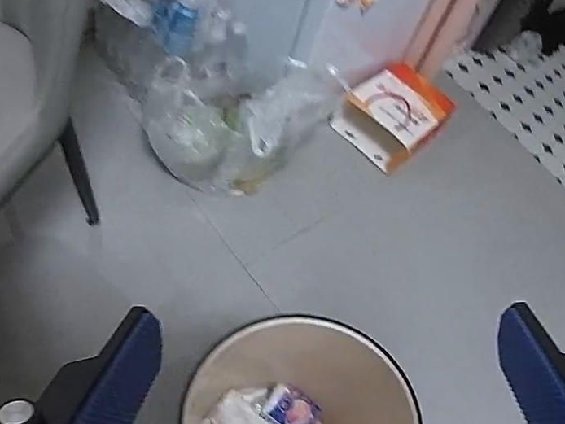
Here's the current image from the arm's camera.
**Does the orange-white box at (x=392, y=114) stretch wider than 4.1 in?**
Yes.

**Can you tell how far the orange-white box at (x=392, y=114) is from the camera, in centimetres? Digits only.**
122.4

